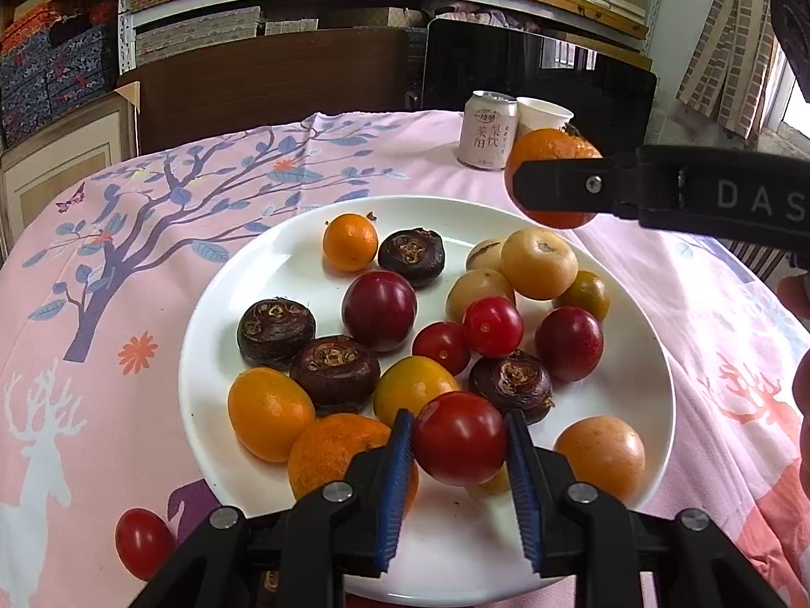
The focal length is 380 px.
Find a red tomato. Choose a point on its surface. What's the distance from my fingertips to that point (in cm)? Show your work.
Where the fingertips would meet: at (457, 427), depth ~ 13.1 cm
Red tomato: at (459, 437), depth ~ 10.8 cm
Forward = object depth - fingertip depth = 10.8 - 13.1 = -2.3 cm
Right of the fingertips ~ 0.1 cm
Down from the fingertips ~ -0.3 cm
Distance = sqrt(forward**2 + right**2 + down**2) = sqrt((-2.3)**2 + 0.1**2 + (-0.3)**2) = 2.3 cm
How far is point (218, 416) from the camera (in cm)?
13.7
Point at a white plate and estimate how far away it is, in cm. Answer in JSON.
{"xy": [267, 269], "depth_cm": 20.7}
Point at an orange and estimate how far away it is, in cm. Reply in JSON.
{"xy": [545, 149], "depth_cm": 13.2}
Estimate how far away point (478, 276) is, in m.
0.203
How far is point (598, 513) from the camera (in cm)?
6.9
